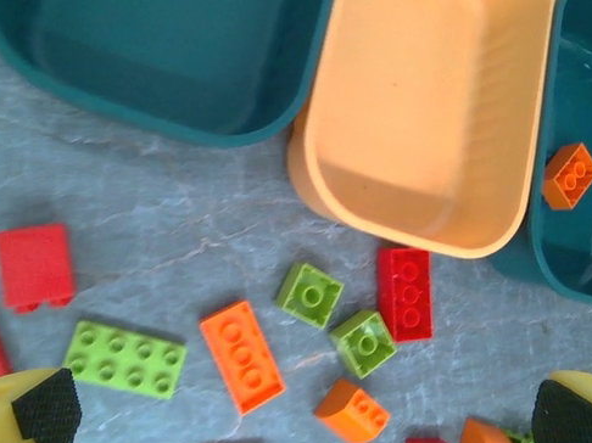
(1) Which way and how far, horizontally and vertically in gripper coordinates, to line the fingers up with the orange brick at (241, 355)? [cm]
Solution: left by 4.0 centimetres, then down by 13.8 centimetres
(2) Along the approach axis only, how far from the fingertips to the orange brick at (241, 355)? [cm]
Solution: 16.1 centimetres
